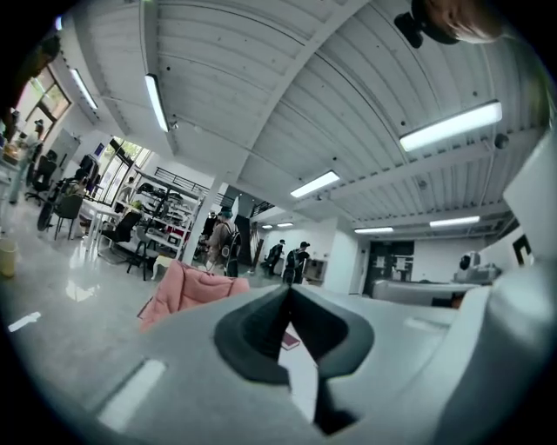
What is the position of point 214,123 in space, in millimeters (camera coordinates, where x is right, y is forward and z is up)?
(-1196, 1804, 1682)

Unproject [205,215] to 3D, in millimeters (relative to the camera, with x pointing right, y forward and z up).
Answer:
(-1966, 3024, 153)

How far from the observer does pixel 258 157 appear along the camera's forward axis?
2325 mm

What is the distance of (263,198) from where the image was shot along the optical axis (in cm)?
387.5

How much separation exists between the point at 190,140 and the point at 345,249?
525.2 centimetres

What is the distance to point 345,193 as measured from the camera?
2588 mm

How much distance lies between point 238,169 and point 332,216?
3.149 meters

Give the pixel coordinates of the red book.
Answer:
(291, 342)

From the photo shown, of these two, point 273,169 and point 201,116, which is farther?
point 273,169

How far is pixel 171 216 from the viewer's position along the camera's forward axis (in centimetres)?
231.0

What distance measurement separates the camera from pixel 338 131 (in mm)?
1513

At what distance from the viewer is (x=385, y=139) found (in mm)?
1325

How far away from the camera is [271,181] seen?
328.6cm

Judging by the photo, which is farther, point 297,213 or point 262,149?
point 297,213

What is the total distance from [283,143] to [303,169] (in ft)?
2.306

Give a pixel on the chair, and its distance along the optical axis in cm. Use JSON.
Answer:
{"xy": [187, 291], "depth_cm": 72.4}

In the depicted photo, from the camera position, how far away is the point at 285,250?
494.7 cm

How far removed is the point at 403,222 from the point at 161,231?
6176mm

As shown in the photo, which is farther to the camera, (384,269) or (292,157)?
(384,269)
